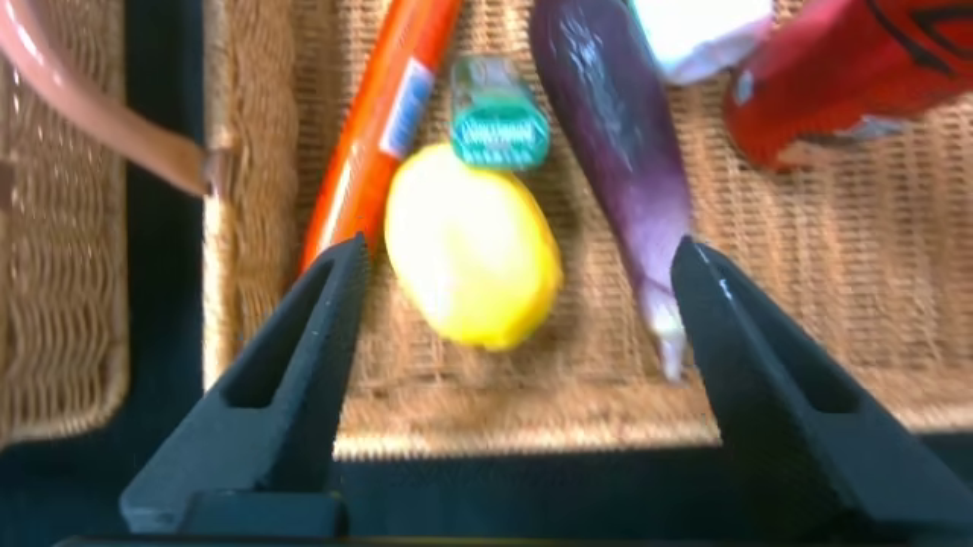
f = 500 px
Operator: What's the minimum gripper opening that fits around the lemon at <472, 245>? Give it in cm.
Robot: A gripper closing on the lemon at <472, 245> needs an opening of about 7.6 centimeters.
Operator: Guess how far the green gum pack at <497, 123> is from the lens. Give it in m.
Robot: From the viewpoint of this photo, the green gum pack at <497, 123> is 0.169 meters away.
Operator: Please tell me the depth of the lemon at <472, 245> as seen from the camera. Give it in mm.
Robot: In camera coordinates, the lemon at <472, 245> has a depth of 174 millimeters.
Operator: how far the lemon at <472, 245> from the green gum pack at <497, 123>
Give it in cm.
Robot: distance from the lemon at <472, 245> to the green gum pack at <497, 123> is roughly 4.3 centimeters
